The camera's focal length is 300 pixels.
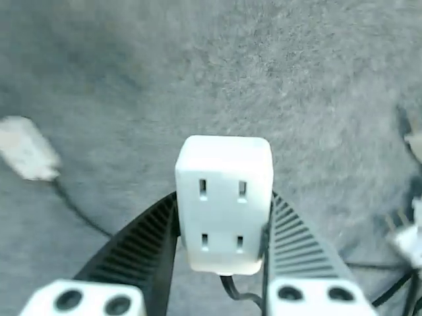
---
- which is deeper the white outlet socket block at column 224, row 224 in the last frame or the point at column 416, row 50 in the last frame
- The point at column 416, row 50 in the last frame
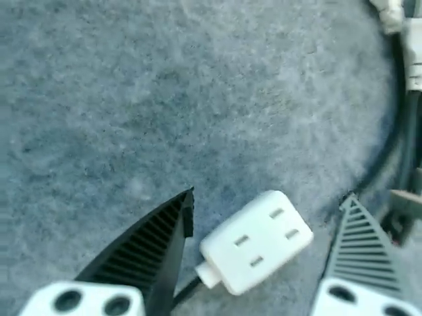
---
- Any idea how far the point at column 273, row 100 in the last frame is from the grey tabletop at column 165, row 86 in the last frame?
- ~75 mm
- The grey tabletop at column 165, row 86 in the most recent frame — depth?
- ~207 mm
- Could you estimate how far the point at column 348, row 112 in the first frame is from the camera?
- ~226 mm
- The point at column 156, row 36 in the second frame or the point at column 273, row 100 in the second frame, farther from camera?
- The point at column 156, row 36 in the second frame
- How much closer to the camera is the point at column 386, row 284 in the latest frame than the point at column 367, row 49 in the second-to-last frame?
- 135 mm
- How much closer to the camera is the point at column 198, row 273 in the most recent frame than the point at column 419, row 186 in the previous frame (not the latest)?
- 52 mm
